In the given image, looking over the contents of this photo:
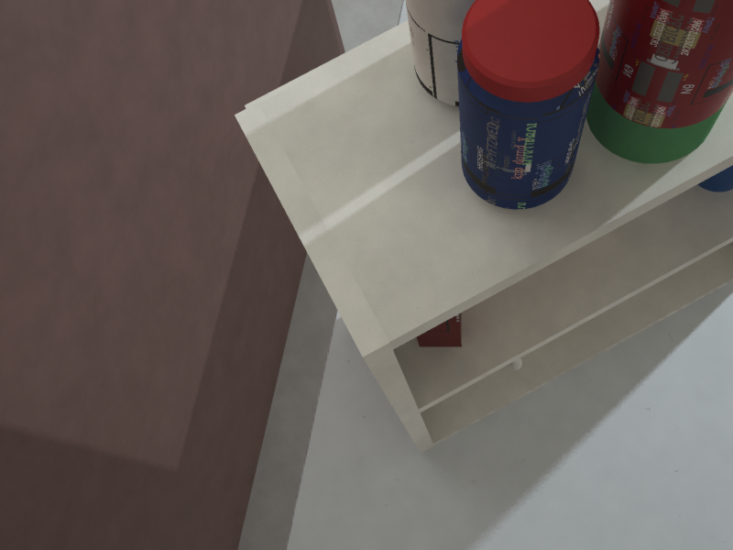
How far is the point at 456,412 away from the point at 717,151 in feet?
1.579

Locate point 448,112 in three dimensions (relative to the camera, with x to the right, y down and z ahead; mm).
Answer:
(53, -105, 474)

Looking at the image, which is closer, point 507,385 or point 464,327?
point 464,327

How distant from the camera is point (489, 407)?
2.768 feet

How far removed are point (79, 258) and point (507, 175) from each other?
564 millimetres

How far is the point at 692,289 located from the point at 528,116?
1.982 ft

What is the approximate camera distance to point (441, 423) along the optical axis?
845mm

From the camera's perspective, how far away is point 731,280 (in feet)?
2.823

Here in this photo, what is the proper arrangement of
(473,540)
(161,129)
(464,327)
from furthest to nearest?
(161,129), (473,540), (464,327)

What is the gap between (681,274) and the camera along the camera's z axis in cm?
86.5

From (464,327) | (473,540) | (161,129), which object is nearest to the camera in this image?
(464,327)

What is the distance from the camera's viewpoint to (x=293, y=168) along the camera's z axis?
475 millimetres

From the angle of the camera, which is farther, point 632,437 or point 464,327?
point 632,437

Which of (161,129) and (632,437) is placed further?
(161,129)

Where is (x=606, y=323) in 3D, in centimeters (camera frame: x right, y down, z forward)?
(27.9, 5.6, 85.8)

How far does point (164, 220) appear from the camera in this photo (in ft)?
3.232

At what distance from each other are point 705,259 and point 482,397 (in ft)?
1.018

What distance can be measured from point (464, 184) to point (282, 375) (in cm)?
118.0

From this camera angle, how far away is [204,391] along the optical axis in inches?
47.13

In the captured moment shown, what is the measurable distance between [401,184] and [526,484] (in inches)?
19.42

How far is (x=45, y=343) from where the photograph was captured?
0.766 m

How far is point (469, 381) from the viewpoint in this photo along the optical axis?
0.636m

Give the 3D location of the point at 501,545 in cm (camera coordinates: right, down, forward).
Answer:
(14.8, 29.7, 80.8)
